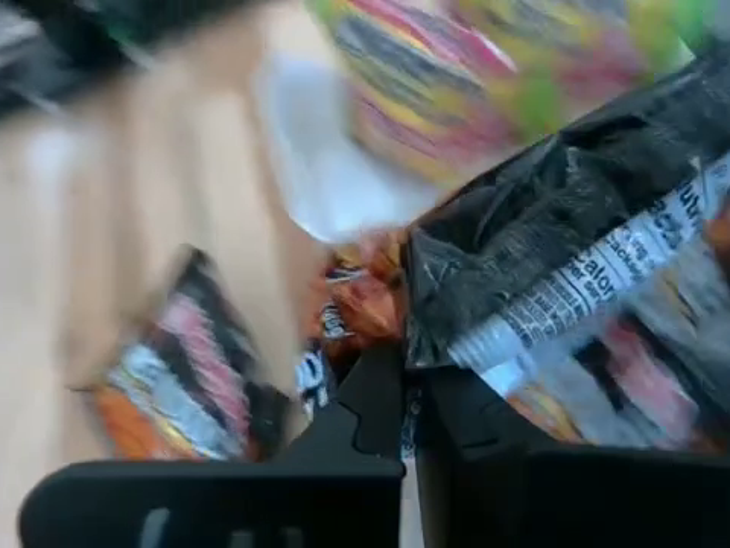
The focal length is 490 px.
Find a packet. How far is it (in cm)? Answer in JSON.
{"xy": [187, 408], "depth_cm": 26.6}
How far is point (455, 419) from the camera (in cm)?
6.8
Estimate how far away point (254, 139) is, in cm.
41.0
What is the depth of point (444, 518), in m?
0.069
